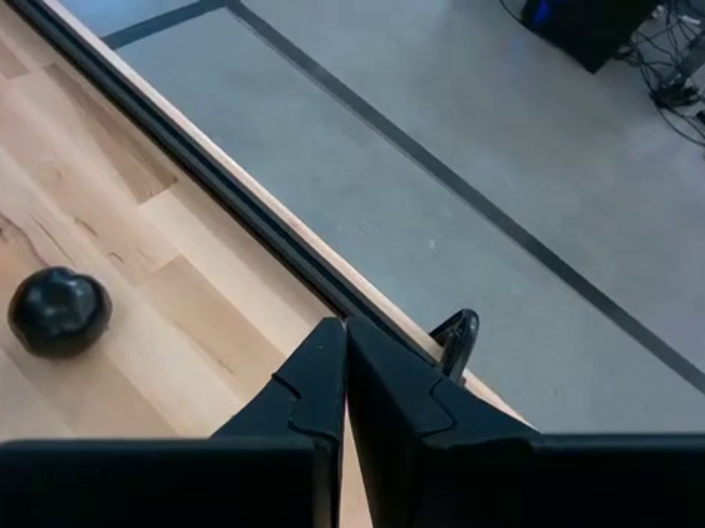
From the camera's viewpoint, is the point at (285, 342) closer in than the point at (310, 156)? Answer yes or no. Yes.
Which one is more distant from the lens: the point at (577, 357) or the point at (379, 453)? The point at (577, 357).
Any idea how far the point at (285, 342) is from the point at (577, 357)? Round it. Roughly 1.4 m.
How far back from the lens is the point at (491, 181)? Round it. Roughly 1.8 m.
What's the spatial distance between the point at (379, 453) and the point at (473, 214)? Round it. Roughly 1.7 m.
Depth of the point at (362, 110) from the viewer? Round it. Roughly 1.8 m.
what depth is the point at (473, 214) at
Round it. Roughly 1.7 m.
